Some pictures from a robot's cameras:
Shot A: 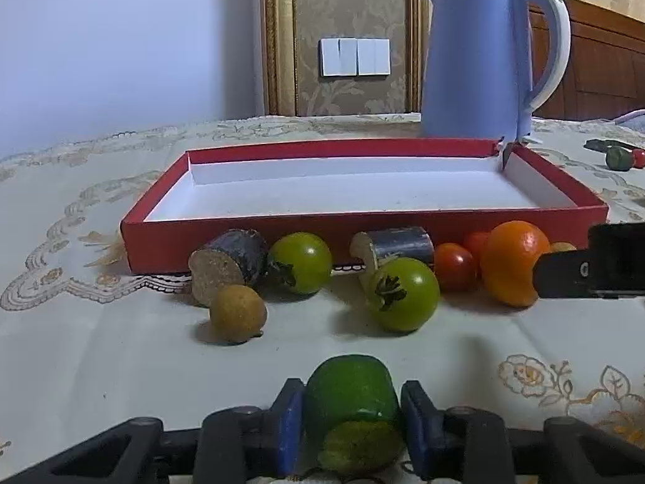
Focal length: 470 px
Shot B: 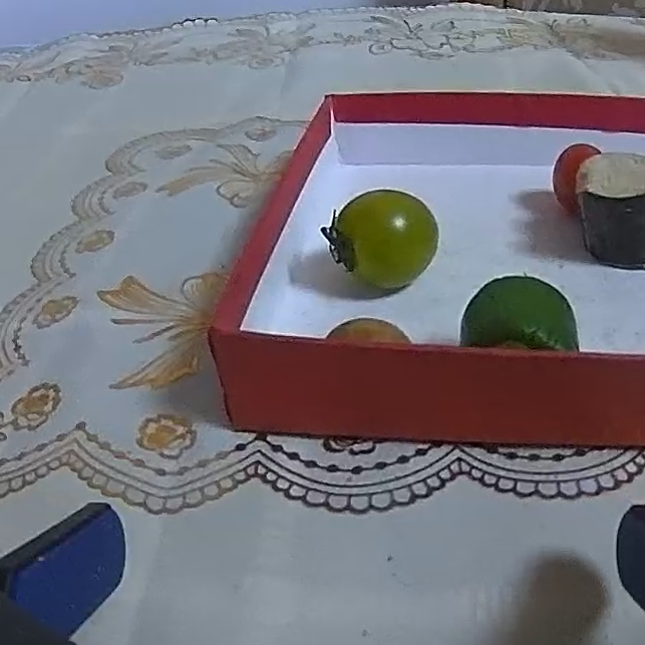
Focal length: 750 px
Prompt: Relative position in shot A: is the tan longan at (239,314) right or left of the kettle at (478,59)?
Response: left

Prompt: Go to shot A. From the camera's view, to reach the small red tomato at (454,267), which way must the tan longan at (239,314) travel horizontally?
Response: right

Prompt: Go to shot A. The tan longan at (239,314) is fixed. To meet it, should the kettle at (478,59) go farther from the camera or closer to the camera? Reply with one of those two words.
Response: closer

